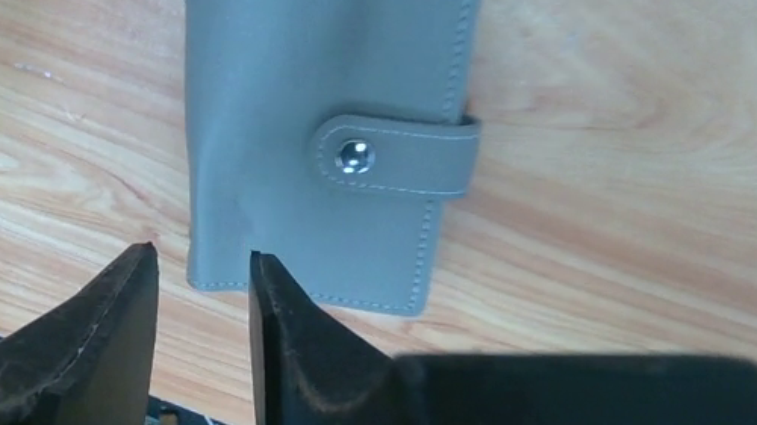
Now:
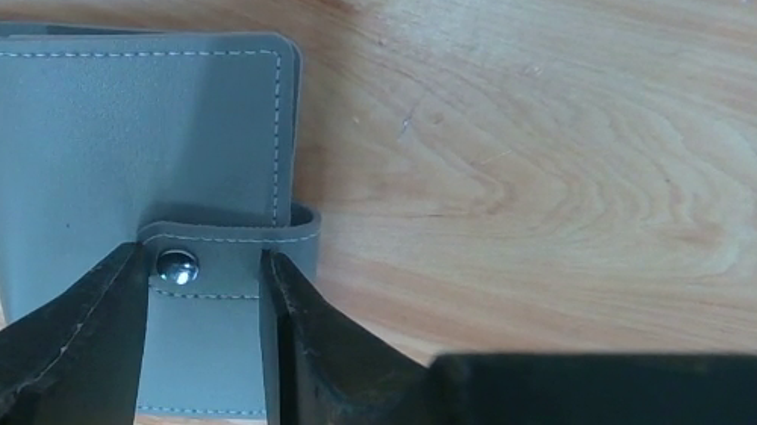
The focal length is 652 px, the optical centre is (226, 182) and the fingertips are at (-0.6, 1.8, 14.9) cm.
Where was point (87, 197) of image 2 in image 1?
[283, 91]
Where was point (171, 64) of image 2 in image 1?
out of view
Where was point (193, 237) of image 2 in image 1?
[372, 129]
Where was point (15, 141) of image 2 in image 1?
[231, 35]
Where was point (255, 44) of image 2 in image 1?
out of view
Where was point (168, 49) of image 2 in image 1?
out of view
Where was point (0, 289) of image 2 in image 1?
[190, 177]
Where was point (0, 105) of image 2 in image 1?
[223, 2]
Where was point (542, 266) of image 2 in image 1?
[685, 182]
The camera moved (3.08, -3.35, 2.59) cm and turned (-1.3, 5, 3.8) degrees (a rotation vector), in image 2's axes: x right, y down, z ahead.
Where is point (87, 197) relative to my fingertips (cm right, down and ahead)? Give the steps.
In image 1: (283, 91)
Lens distortion: small
Corrected for the turn = (283, 91) rotated by (1.3, -5, -3.8) degrees = (219, 75)
Disparity in x = 219 − 87 = 132 px
Pixels from centre = 219 − 226 = -7 px
Depth = (focal length × move right − pixels from centre × move ahead) ÷ disparity = (652 × 3.08 − (-7) × 2.59) ÷ 132 = (2008.16 − (-18.13)) ÷ 132 = 2026.29 ÷ 132 = 15.4 cm
Right of the camera = (x − centre x) × depth ÷ focal length = (87 − 226) × 15.4 ÷ 652 = -3.3 cm
Down from the camera = (y − centre y) × depth ÷ focal length = (197 − 182) × 15.4 ÷ 652 = 0.4 cm
From the fingertips = (right, down, depth) − fingertips = (-3.3, 0.4, 15.4) − (-0.6, 1.8, 14.9) = (-2.7, -1.4, 0.5) cm
Would closing now pinch that exact spot? maybe
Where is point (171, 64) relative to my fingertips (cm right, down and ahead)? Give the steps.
In image 1: out of view, so can't triangulate
Depth ≈ 13.3 cm
Right of the camera = (x − centre x) × depth ÷ focal length = (171 − 226) × 13.3 ÷ 652 = -1.1 cm
Down from the camera = (y − centre y) × depth ÷ focal length = (64 − 182) × 13.3 ÷ 652 = -2.4 cm
From the fingertips = (right, down, depth) − fingertips = (-1.1, -2.4, 13.3) − (-0.6, 1.8, 14.9) = (-0.5, -4.2, -1.6) cm
Would closing now pinch that exact spot? no
